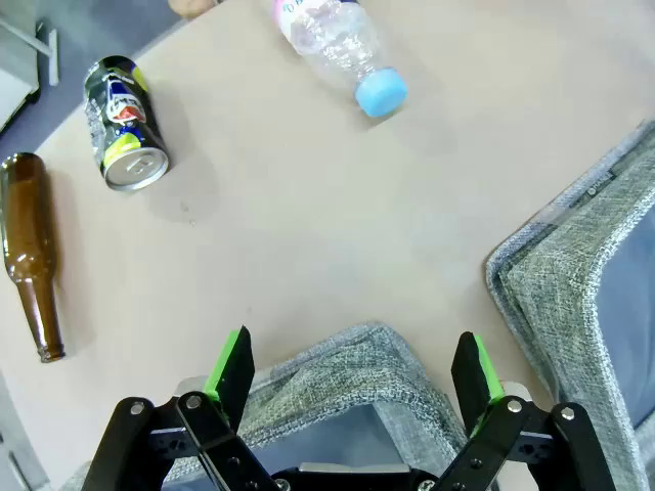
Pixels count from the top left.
whats closer to the camera the spot at pixel (156, 77) or the black can at (126, 125)
Tell me briefly.
It's the black can at (126, 125).
Next, the distance between the spot at pixel (608, 40) and the black can at (126, 125). Tell me briefly.
0.412 m or so.
Please tell me the depth of the spot at pixel (406, 130) as seen from the camera. Tell me briefly.
Roughly 0.247 m.
What's the distance between the spot at pixel (300, 432) and the spot at pixel (521, 310)? Tell me briefly.
I get 0.165 m.
